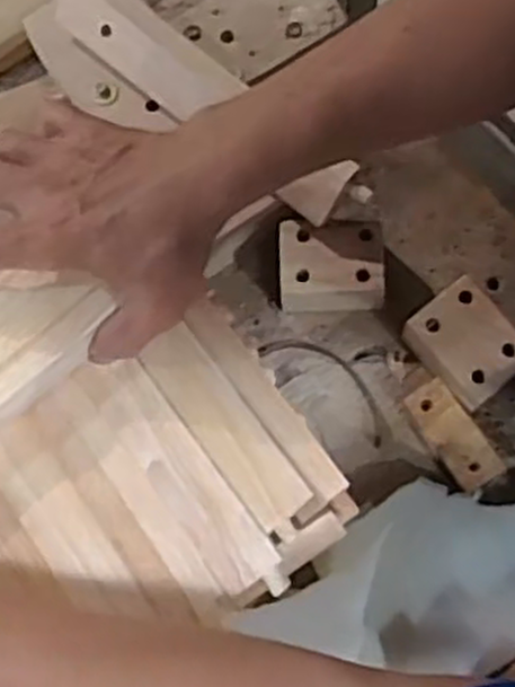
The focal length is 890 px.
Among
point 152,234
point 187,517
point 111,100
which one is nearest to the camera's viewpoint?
point 152,234

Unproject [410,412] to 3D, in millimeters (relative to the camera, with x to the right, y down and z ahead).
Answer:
(107, 47, 621)

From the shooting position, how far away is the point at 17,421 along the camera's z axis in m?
0.534

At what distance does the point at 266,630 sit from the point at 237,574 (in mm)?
68

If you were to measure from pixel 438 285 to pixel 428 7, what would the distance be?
0.877ft

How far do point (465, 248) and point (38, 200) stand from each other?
32.6cm

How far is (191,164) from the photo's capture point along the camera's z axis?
45.5 cm

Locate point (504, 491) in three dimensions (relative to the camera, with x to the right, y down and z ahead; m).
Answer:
(0.167, 0.099, 0.602)

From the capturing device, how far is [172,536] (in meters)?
0.514

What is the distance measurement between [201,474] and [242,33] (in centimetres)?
32.6

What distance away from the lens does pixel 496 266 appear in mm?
649

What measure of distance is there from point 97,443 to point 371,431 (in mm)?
199

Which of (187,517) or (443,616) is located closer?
(187,517)

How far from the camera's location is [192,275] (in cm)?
46.9

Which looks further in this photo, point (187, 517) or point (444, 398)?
point (444, 398)

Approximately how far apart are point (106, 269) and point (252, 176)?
0.090 meters

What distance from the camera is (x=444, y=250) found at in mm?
657

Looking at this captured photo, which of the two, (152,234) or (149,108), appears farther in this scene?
(149,108)

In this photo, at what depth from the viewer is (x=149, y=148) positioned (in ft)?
1.553

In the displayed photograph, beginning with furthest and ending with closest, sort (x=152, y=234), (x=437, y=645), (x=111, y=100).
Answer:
(x=111, y=100), (x=437, y=645), (x=152, y=234)

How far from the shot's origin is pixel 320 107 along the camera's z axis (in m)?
0.433

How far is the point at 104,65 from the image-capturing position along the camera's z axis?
0.637 m

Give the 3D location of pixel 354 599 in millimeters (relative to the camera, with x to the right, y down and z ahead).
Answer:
(61, 157, 565)
